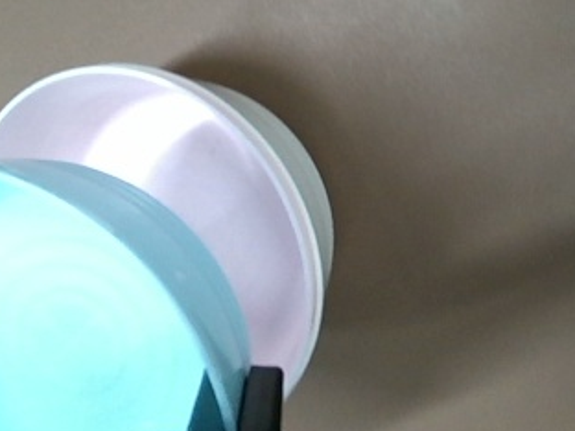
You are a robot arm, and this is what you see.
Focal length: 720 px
Q: Would you say the surface at column 306, row 343 or the surface at column 113, row 347 is farther from the camera?
A: the surface at column 306, row 343
Q: Find the distance between the surface at column 113, row 347 and the surface at column 218, row 131. I need it in cm.
A: 7.5 cm
Q: How far is the surface at column 362, row 37 away from the surface at column 59, row 133? I need it in cm.
A: 10.3 cm
Q: Work out how far the surface at column 111, row 113 is from the camera's viewpoint. I need it in cm.
A: 23.3 cm
Q: Say the depth of the surface at column 218, row 131. I need it in cm.
A: 22.6 cm
Q: Distance of the surface at column 59, row 133 from the lens? I need it in cm.
A: 23.4 cm
Q: How far is the surface at column 362, row 37 from me, looking through this camera? I need it in cm.
A: 21.6 cm
Q: what is distance of the surface at column 288, row 128 to the camera
I need it in cm.
A: 23.3 cm
